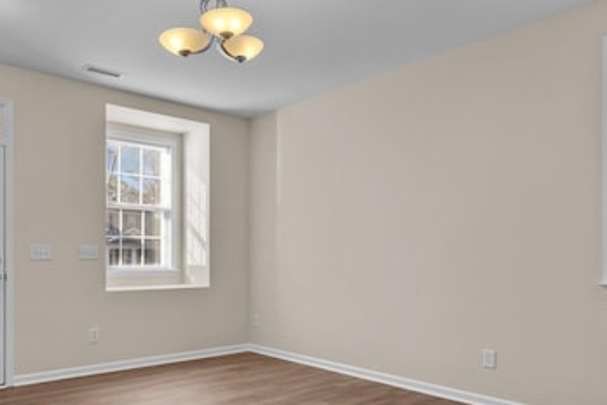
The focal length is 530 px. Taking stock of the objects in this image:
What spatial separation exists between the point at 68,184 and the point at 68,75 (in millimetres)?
955

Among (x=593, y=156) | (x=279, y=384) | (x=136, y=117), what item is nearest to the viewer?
(x=593, y=156)

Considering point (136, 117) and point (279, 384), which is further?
point (136, 117)

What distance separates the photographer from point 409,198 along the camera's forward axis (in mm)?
4566

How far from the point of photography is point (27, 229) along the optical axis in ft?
14.5

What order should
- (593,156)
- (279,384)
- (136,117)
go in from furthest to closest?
(136,117)
(279,384)
(593,156)

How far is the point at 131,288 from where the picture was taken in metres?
5.20

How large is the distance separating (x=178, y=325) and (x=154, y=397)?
58.7 inches

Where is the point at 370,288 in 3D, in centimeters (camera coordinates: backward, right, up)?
(-480, 59, -79)

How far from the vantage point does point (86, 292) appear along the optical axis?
4.74 meters

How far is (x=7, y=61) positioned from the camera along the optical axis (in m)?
4.36

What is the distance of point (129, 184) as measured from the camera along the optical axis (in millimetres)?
5656

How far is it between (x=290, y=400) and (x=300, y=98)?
299 cm

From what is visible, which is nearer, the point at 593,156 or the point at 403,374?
the point at 593,156

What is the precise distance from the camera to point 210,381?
4474mm

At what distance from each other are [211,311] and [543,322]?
3.36m

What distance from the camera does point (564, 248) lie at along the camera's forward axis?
3.62 m

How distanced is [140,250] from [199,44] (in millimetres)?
3304

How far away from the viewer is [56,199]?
4.63 metres

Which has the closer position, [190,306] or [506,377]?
[506,377]

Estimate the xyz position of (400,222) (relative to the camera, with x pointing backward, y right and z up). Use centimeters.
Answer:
(-461, 81, -18)

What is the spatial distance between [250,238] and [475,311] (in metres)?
2.86

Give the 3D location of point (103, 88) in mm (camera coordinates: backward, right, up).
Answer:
(-5025, -1903, 1070)
